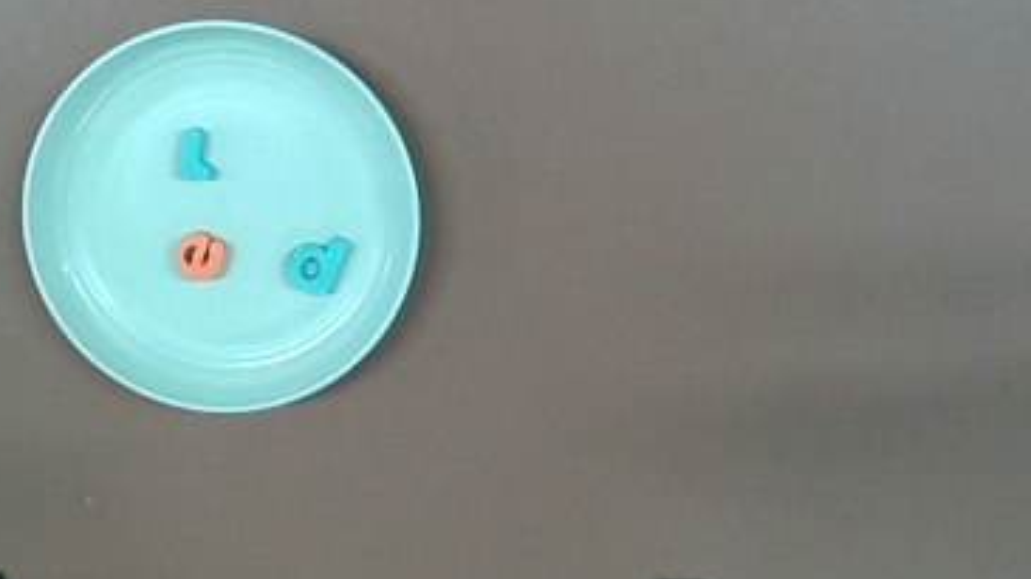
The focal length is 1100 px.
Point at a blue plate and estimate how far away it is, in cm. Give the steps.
Location: (227, 131)
Edges: (24, 217), (419, 217)
Apparent size = 419 - 24 = 395 px
Real size: about 19.9 cm
Distance from the camera = focal length * real size / apparent size = 1100 * 19.9 / 395 = 55.4 cm
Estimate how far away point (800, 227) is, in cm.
56.5
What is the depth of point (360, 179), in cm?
56.1
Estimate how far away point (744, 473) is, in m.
0.59
